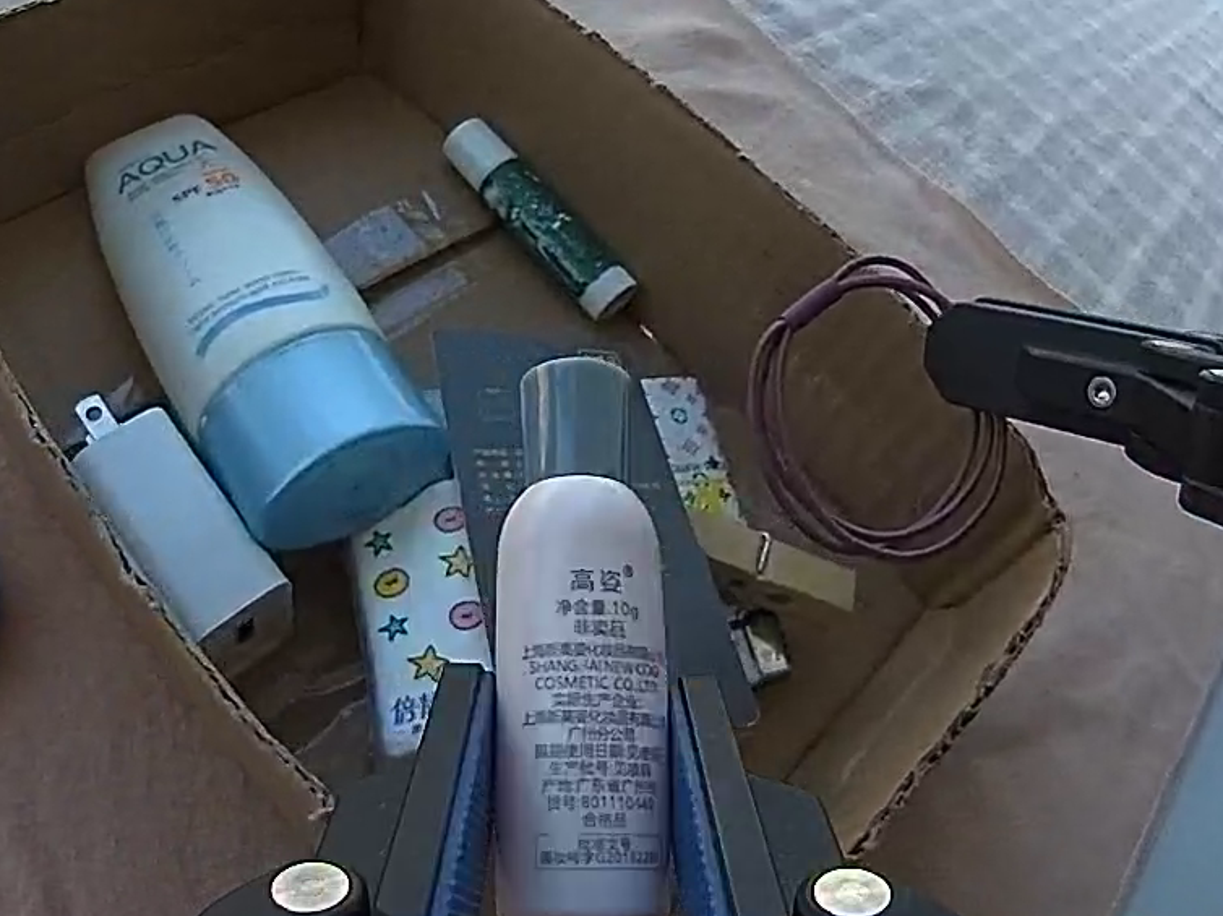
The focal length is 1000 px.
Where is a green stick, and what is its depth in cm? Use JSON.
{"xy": [552, 214], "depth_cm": 27.3}
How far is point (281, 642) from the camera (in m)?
0.200
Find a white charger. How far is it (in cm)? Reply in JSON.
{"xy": [179, 522], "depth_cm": 17.6}
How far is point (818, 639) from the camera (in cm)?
24.2
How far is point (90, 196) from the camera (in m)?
0.238
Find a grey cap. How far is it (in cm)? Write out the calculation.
Location: (578, 419)
Edges: (578, 355), (578, 474)
Size in the image = 474 − 355 = 119 px
Actual size ≈ 1.6 cm
Distance = focal length × actual size / size in the image = 1000 × 1.6 / 119 = 13.4 cm
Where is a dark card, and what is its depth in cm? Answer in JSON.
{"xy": [479, 385], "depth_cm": 21.6}
